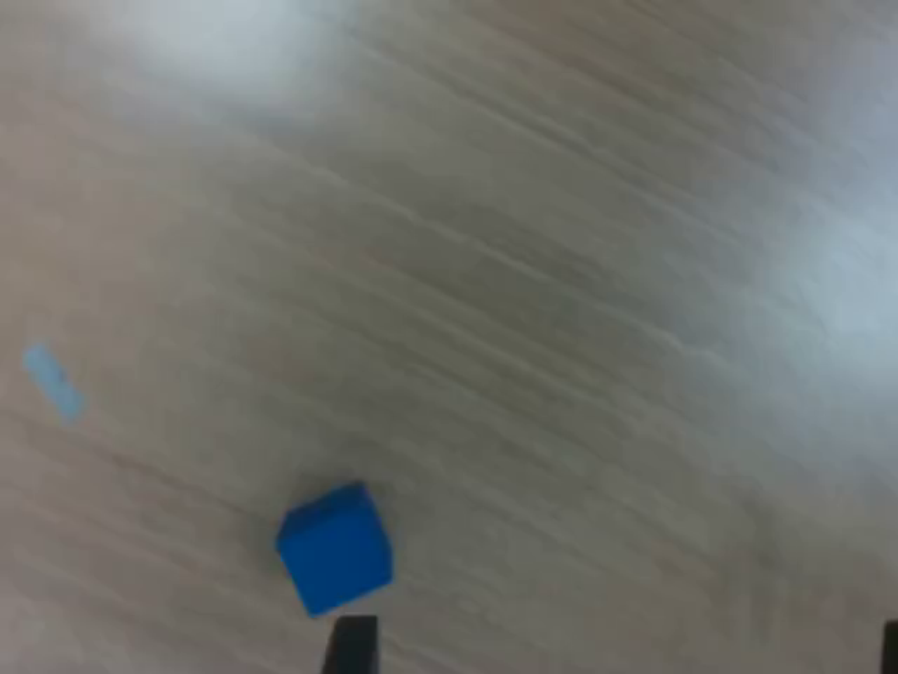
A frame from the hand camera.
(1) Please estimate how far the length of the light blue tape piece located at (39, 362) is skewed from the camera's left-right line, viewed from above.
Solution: 58 degrees
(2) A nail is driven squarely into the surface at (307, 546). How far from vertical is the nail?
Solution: 1 degree
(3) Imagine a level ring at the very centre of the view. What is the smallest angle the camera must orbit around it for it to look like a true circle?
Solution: 9 degrees
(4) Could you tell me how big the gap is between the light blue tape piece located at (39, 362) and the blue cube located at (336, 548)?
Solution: 6.8 cm
